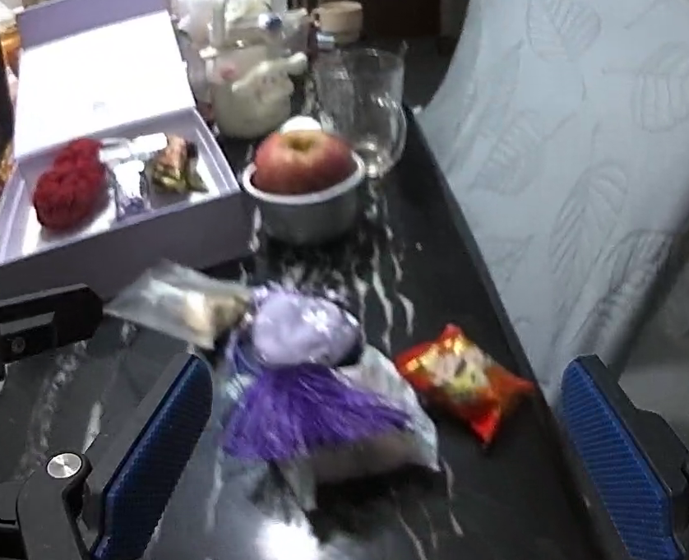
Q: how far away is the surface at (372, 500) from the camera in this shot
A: 24.1 cm
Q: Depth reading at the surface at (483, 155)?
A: 59.0 cm
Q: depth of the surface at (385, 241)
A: 41.1 cm
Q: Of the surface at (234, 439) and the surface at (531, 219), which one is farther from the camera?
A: the surface at (531, 219)
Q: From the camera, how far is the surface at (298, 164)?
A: 36.2 cm
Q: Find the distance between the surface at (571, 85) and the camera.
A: 45.8 cm
